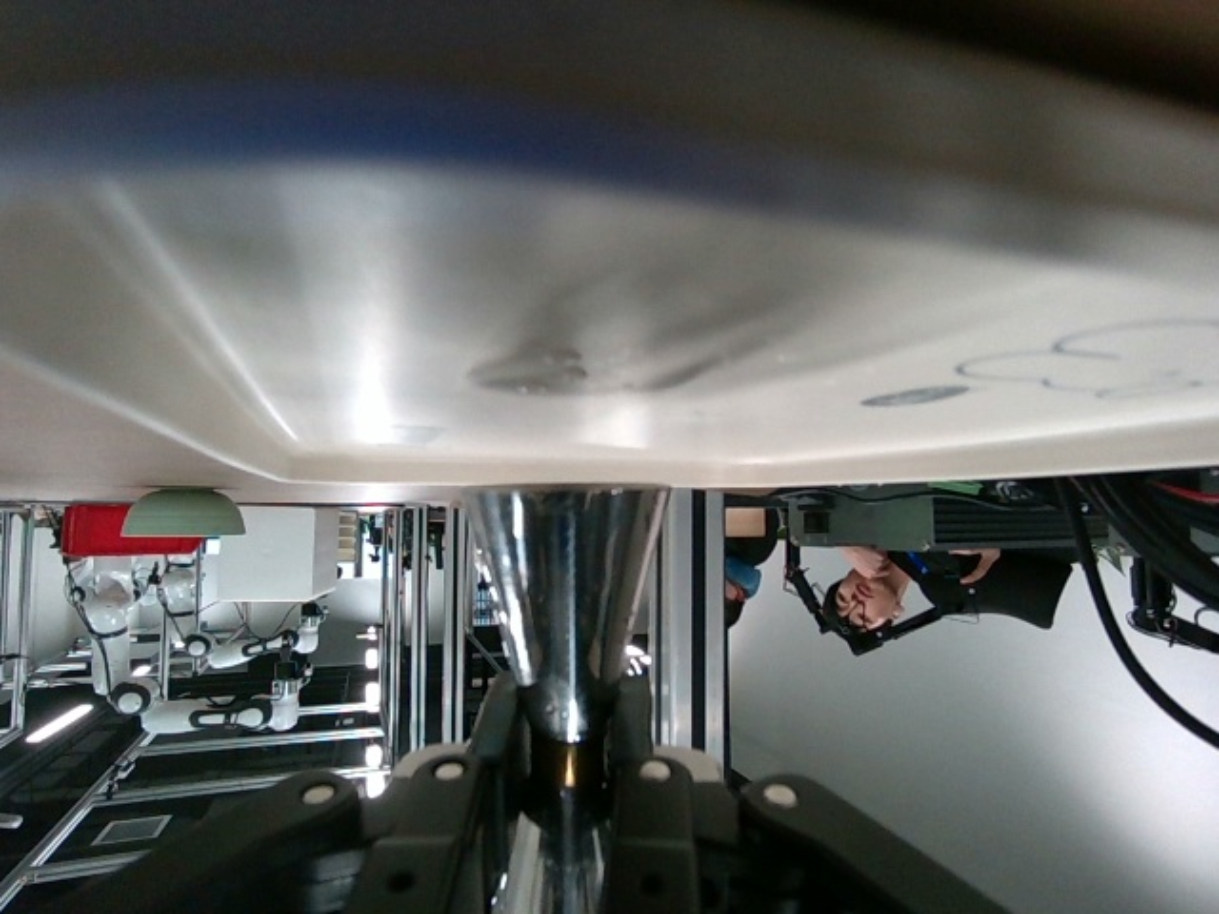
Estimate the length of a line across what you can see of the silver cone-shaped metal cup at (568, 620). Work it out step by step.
Actual size ≈ 4.6 cm
Endpoints: (566, 489), (570, 742)
Apparent size = √((570 − 566)² + (742 − 489)²) = 253 px
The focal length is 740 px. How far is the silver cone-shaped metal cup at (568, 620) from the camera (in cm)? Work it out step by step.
Distance = focal length × actual size / apparent size = 740 × 4.6 / 253 = 13.5 cm
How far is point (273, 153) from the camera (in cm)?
5.4
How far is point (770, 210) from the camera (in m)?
0.07
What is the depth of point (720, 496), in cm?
48.9
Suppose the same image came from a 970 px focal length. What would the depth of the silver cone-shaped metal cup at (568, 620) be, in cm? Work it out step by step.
Distance = focal length × actual size / apparent size = 970 × 4.6 / 253 = 17.6 cm
